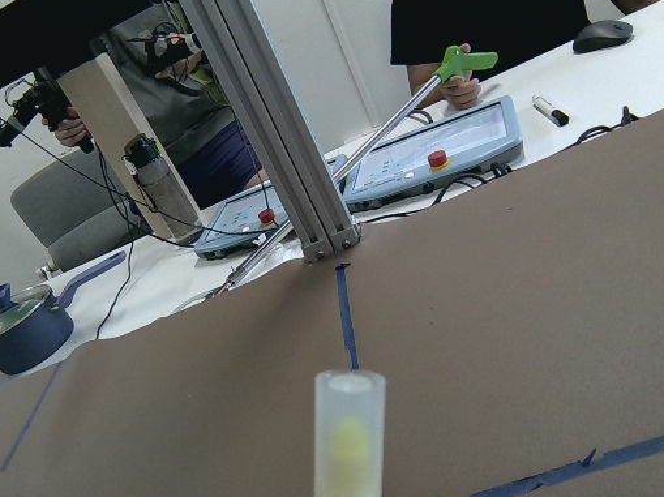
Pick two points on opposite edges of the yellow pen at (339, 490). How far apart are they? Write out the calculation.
True size ≈ 1.4 cm
Endpoints: (315, 490), (380, 491)
Size in pixels = √((380 - 315)² + (491 - 490)²) = 65 px
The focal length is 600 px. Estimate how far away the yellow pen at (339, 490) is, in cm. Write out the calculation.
Depth = focal length · true size / size in pixels = 600 · 1.4 / 65 = 12.9 cm
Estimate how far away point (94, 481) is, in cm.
55.3
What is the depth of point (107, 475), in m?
0.552
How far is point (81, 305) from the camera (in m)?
1.252
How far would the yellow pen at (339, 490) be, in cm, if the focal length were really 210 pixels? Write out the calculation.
Depth = focal length · true size / size in pixels = 210 · 1.4 / 65 = 4.5 cm
